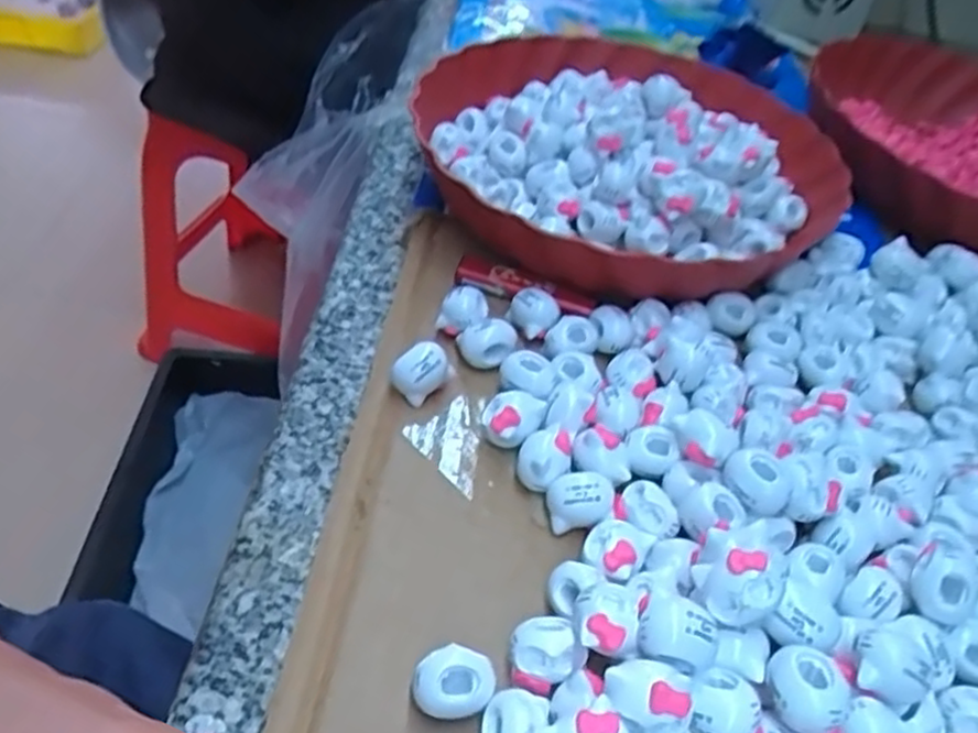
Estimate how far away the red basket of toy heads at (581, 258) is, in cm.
44.9
